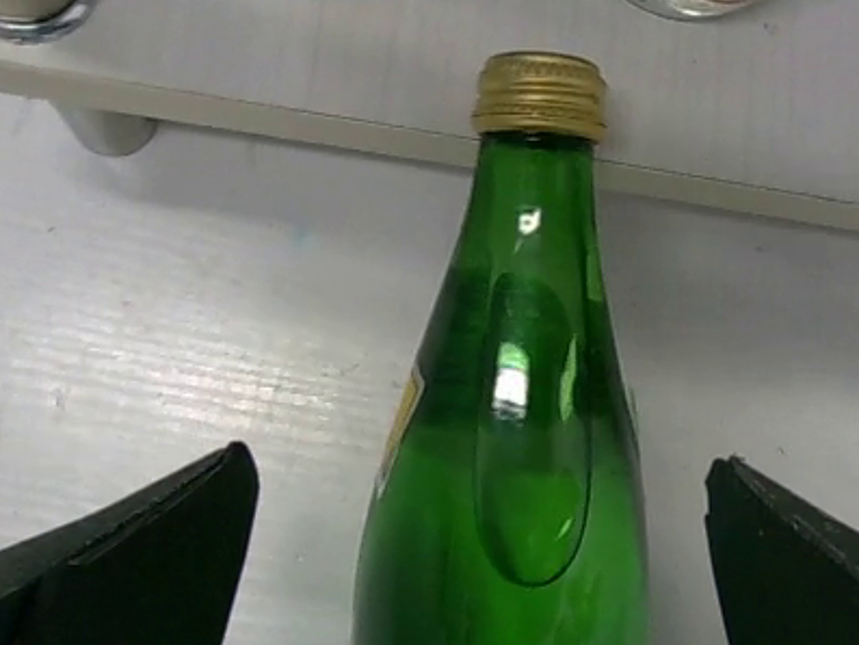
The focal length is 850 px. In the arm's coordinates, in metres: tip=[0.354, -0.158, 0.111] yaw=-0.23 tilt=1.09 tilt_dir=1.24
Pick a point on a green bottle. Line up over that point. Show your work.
Green bottle: at (498, 565)
Spot straight below the gripper: (463, 481)
Error right in the image ~ 0.007 m
Error up in the image ~ -0.017 m
Image right, in the arm's axes = (cos(yaw), sin(yaw)) = (cos(-0.23), sin(-0.23)) = (0.974, -0.228)
Image up, in the arm's axes = (-sin(yaw), cos(yaw)) = (0.228, 0.974)
Move = error right * image right + error up * image up = 0.007 * (0.974, -0.228) + (-0.017) * (0.228, 0.974) = (0.003, -0.018) m
Target = tip + move = (0.354, -0.158) + (0.003, -0.018) = (0.357, -0.176) m
Length of the move = sqrt(0.003**2 + (-0.018)**2) = 0.018 m
Lined up before moving (within 0.02 m)? 0.018 < 0.02, so yes
